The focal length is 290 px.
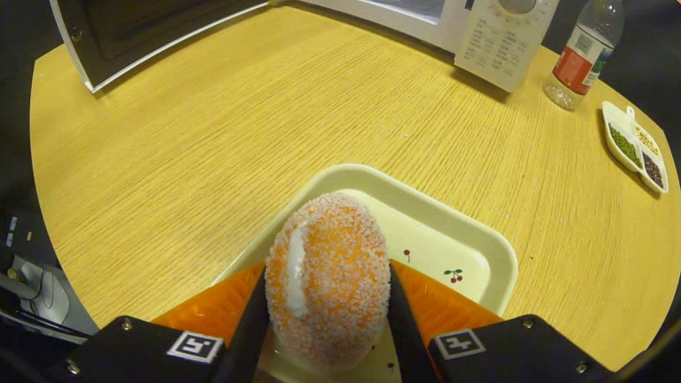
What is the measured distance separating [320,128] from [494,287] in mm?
200

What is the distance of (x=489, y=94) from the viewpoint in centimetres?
29.0

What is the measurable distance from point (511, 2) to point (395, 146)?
204mm

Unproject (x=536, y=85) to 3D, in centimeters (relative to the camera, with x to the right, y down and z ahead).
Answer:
(29.2, -16.0, 31.9)

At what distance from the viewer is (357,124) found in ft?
0.802

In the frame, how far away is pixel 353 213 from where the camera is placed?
5.15 inches

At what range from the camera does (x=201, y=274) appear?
0.166 m

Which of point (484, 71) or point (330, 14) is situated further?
point (330, 14)

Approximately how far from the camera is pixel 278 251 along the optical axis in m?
0.123

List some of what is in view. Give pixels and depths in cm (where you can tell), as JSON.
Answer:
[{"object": "red label", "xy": [583, 57]}, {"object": "small divided dish", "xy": [633, 146]}, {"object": "pale cream rectangular tray", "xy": [456, 242], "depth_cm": 19.4}, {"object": "round light-wood worktop", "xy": [217, 117], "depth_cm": 23.5}]

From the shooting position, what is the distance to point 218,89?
255 mm

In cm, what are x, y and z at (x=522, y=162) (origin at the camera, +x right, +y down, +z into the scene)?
(17.7, -2.5, 23.7)

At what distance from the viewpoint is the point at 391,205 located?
206 millimetres

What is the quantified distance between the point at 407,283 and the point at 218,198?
0.144 meters

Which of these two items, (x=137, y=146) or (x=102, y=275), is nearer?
(x=102, y=275)

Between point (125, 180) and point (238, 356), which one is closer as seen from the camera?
point (238, 356)

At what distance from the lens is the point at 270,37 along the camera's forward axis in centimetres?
31.4

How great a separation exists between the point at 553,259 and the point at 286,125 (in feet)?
0.879
